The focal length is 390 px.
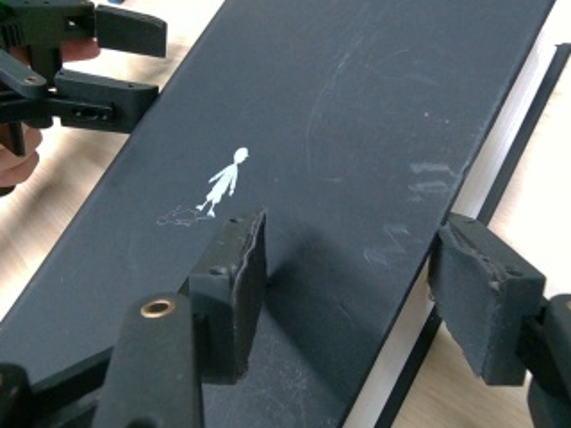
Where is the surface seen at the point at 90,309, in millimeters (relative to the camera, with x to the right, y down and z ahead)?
(-74, 36, 153)

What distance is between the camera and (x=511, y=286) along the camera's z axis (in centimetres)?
6.3

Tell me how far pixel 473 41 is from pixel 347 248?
7.2 cm

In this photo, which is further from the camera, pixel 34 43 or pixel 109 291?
pixel 34 43

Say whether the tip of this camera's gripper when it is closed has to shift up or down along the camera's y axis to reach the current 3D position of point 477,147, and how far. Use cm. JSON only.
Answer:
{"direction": "up", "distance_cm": 2.3}

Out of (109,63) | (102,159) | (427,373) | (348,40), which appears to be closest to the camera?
(427,373)

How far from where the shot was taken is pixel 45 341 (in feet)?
0.52

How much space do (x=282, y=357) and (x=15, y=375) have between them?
0.06m

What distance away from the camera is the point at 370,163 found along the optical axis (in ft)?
0.35

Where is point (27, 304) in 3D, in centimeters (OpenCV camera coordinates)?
(-11.0, 3.9, 17.5)

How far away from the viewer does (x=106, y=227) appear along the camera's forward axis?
172 mm

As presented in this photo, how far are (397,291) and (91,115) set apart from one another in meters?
0.15

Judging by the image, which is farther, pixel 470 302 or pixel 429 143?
pixel 429 143

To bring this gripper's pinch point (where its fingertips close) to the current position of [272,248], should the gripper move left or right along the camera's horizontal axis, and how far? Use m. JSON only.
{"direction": "left", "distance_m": 0.021}

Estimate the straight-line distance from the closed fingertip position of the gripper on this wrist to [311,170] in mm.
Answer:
24

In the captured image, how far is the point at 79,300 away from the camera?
16.1 cm

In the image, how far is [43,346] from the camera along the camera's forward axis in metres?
0.16

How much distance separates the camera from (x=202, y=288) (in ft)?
0.23

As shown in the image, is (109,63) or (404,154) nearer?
(404,154)

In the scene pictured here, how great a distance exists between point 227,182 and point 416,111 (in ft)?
0.23

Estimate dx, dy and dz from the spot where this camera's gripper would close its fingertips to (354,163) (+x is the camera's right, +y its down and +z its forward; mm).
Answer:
(3, -21, 1)

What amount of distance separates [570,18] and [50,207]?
300mm

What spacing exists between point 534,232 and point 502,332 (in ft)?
0.21

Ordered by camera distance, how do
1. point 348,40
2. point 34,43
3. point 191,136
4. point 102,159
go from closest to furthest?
point 348,40 < point 191,136 < point 34,43 < point 102,159

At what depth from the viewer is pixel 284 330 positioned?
99mm

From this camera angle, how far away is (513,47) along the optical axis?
0.331 ft

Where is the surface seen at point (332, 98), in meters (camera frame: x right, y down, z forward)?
(0.016, -0.039, 0.132)
